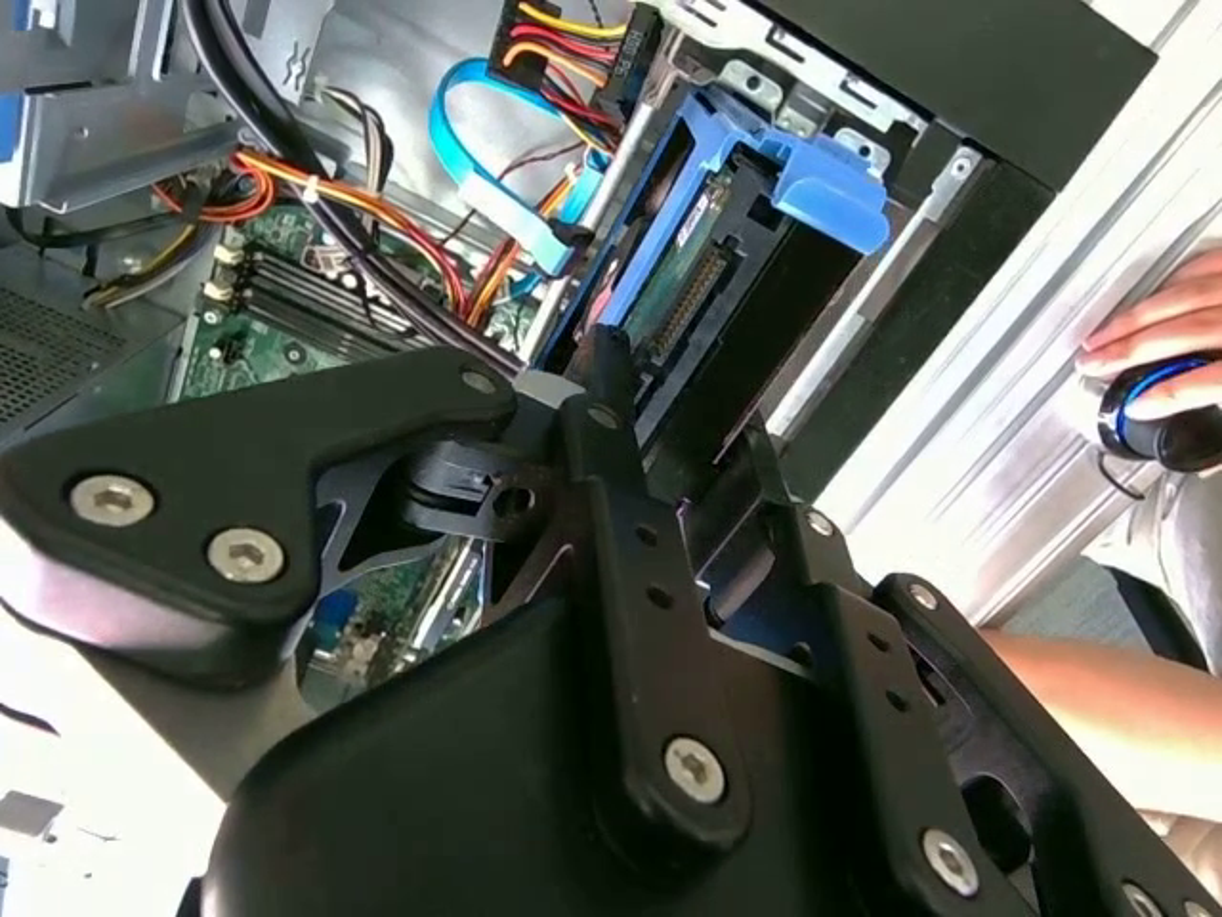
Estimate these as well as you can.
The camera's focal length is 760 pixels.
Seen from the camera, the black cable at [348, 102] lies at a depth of twelve inches.
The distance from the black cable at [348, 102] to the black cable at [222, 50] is three inches.
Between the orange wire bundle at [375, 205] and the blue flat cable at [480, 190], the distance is four inches.
